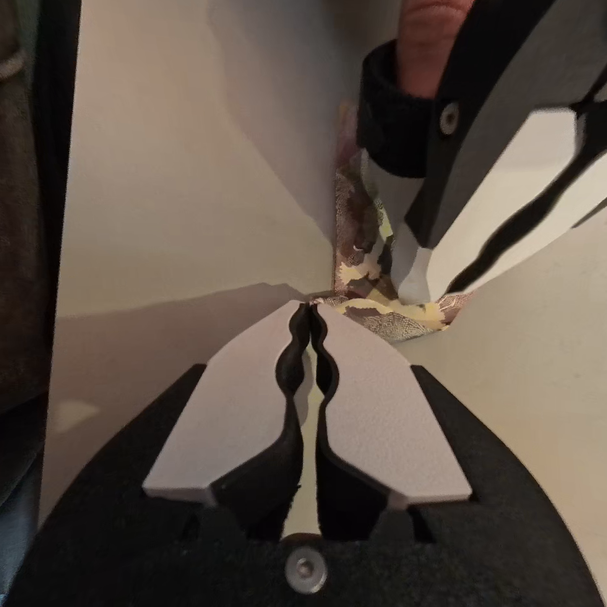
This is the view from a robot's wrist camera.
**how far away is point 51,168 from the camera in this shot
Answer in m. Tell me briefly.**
The distance between the lens and point 51,168 is 0.148 m.

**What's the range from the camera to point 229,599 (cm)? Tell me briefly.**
The depth of point 229,599 is 4.2 cm.

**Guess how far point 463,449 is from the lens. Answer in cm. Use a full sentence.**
From the viewpoint of this photo, point 463,449 is 6.8 cm away.

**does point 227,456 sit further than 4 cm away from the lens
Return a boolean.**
True

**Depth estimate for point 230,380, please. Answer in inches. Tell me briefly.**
The z-distance from the camera to point 230,380 is 3.4 in.

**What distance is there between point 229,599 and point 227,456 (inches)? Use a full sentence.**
The actual distance between point 229,599 and point 227,456 is close to 1.0 in.

